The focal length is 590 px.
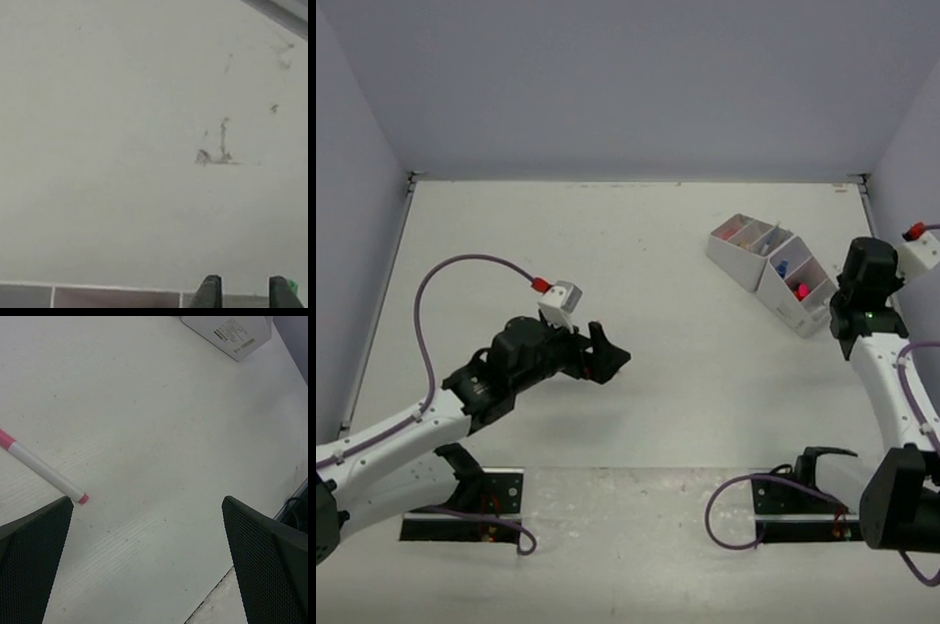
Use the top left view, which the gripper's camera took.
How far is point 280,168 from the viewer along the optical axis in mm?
361

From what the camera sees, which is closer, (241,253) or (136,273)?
(241,253)

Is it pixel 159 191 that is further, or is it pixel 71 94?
pixel 71 94

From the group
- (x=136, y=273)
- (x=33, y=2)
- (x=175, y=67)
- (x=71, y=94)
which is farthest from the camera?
(x=33, y=2)

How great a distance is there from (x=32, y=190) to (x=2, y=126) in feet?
0.210

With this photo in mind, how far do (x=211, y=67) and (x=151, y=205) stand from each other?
0.104 m

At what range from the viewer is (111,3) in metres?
0.471

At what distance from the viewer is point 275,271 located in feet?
1.102

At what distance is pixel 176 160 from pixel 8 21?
20.6 cm

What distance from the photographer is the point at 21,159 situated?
0.448 metres

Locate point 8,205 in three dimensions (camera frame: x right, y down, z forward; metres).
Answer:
(-0.101, 0.038, 0.437)

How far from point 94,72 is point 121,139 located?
0.063m

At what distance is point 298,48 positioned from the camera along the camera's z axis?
15.29 inches

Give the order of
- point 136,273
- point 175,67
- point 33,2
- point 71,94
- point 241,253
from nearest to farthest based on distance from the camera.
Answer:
point 241,253
point 136,273
point 175,67
point 71,94
point 33,2

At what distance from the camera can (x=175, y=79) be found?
41.9 cm

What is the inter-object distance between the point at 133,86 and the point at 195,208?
0.108 m

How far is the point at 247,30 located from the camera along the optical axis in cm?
41.0

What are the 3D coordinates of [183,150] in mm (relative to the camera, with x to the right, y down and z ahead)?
(20, -2, 395)

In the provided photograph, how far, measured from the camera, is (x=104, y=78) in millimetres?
446

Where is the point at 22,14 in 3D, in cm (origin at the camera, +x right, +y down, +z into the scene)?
(-10.2, -11.0, 50.6)

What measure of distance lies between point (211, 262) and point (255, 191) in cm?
5.1

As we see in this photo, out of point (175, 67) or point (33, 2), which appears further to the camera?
point (33, 2)

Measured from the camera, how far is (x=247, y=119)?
1.258 feet
